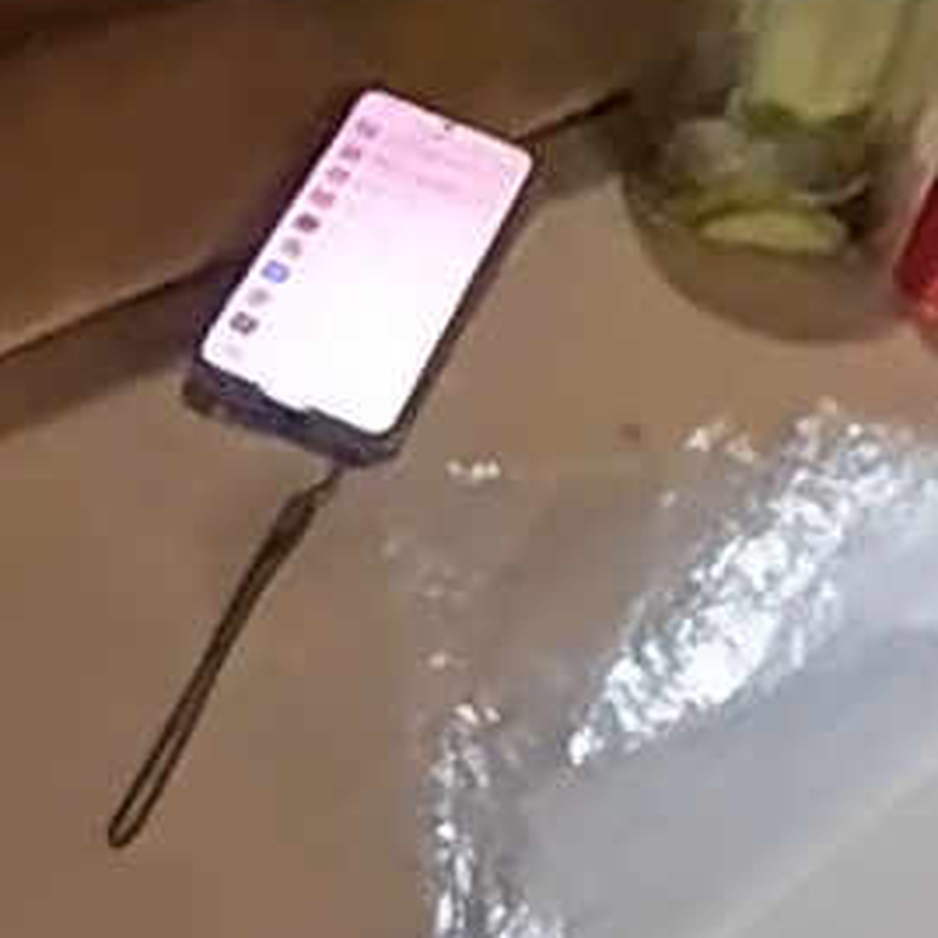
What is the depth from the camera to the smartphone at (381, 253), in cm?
75.8
